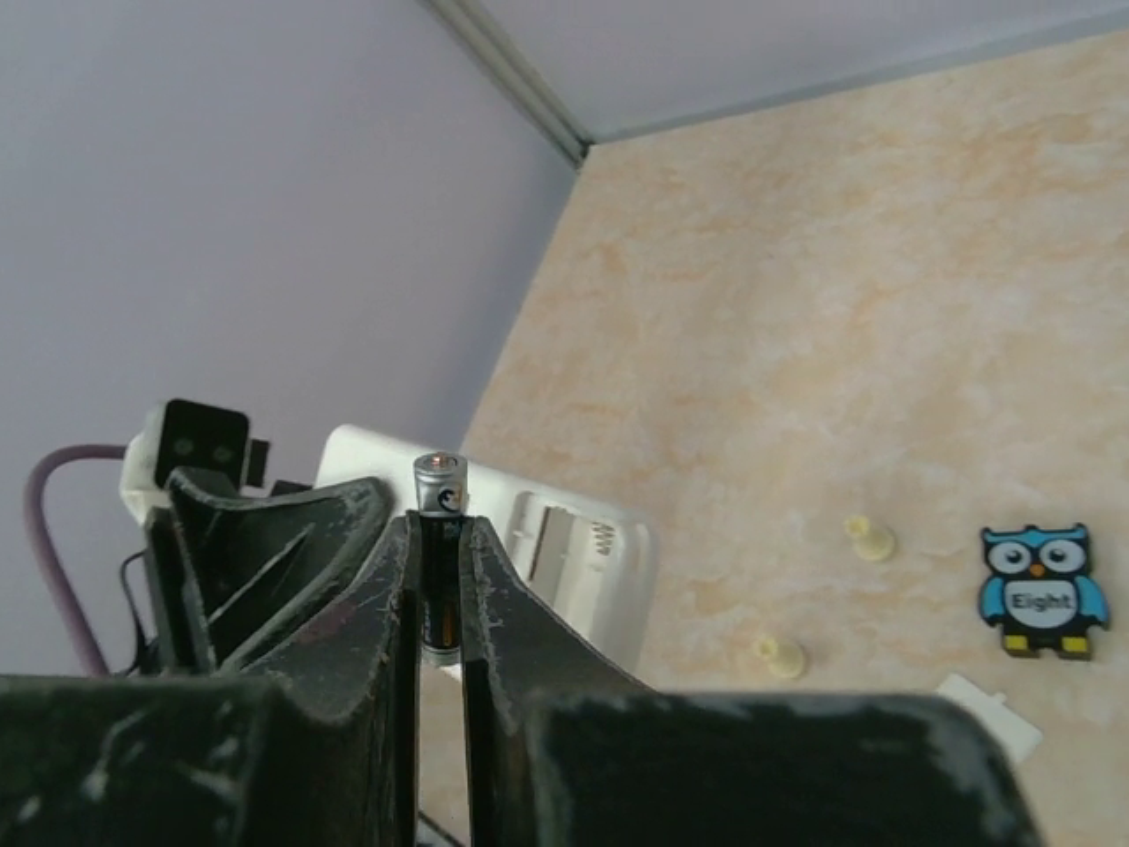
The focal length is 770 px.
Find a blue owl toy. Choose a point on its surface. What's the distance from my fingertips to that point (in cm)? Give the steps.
Where the fingertips would meet: pixel (445, 534), depth ≈ 14.9 cm
Blue owl toy: pixel (1045, 604), depth ≈ 39.4 cm
Forward = object depth - fingertip depth = 39.4 - 14.9 = 24.5 cm
Right of the fingertips ≈ 30.7 cm
Down from the fingertips ≈ 7.2 cm
Straight-line distance = √(forward² + right² + down²) = √(24.5² + 30.7² + 7.2²) = 39.9 cm
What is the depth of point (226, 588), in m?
0.26
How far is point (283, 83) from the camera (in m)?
0.69
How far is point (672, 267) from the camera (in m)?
0.71
